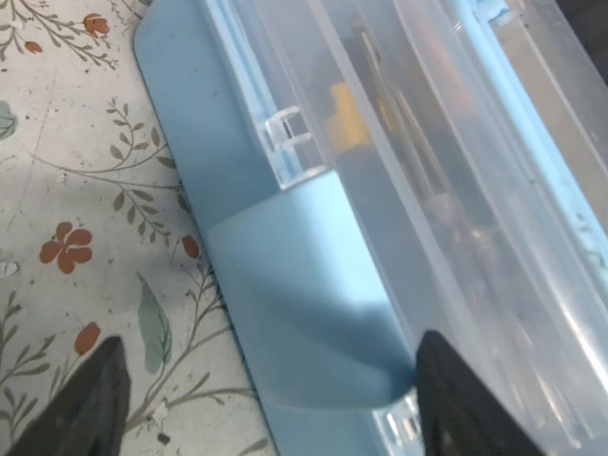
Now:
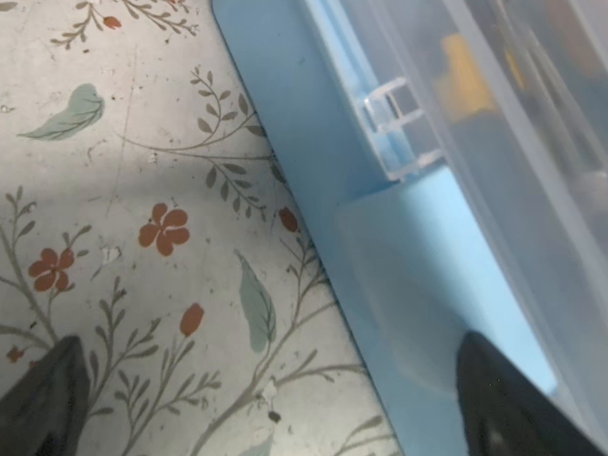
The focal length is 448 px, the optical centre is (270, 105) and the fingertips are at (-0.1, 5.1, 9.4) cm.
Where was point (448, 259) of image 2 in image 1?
[329, 253]
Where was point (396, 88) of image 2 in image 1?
[291, 114]
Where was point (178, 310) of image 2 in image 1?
[74, 329]
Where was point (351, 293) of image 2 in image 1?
[243, 314]
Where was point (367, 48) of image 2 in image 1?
[270, 83]
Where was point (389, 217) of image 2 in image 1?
[280, 218]
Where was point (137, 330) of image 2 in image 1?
[29, 347]
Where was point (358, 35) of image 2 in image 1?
[264, 73]
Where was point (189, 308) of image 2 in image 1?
[85, 327]
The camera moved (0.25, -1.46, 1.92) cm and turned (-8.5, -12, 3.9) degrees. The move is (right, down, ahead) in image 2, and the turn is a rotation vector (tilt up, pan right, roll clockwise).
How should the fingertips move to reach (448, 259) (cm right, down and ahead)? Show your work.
Match in image 1: (329, 253)
Lens distortion: small
With the camera's turn undone = (329, 253) rotated by (8.5, 12, -3.9) degrees = (433, 180)
Disparity in y = 180 - 259 = -79 px
Pixels from centre = 180 - 105 = 75 px
Depth = (focal length * move down - pixels from centre * move ahead) / disparity = (448 * (-1.46) - 75 * 1.92) / (-79) = (-654.08 - 144) / (-79) = -798.08 / (-79) = 10.1 cm
Right of the camera ~ 4.0 cm
Down from the camera ~ 3.2 cm
Offset = (right, down, depth) - fingertips = (4.0, 3.2, 10.1) - (-0.1, 5.1, 9.4) = (4.1, -1.9, 0.7) cm
Would the fingertips close on that exact spot? maybe
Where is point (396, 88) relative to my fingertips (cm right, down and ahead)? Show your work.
Match in image 1: (291, 114)
Lens distortion: small
With the camera's turn undone = (291, 114) rotated by (8.5, 12, -3.9) degrees = (386, 41)
Disparity in y = 41 - 88 = -47 px
Pixels from centre = 41 - 105 = -64 px
Depth = (focal length * move down - pixels from centre * move ahead) / disparity = (448 * (-1.46) - (-64) * 1.92) / (-47) = (-654.08 - (-122.88)) / (-47) = -531.2 / (-47) = 11.3 cm
Right of the camera = (x - centre x) * depth / focal length = (396 - 270) * 11.3 / 448 = 3.2 cm
Down from the camera = (y - centre y) * depth / focal length = (88 - 105) * 11.3 / 448 = -0.4 cm
Offset = (right, down, depth) - fingertips = (3.2, -0.4, 11.3) - (-0.1, 5.1, 9.4) = (3.3, -5.5, 1.9) cm
Would the fingertips close on that exact spot? no
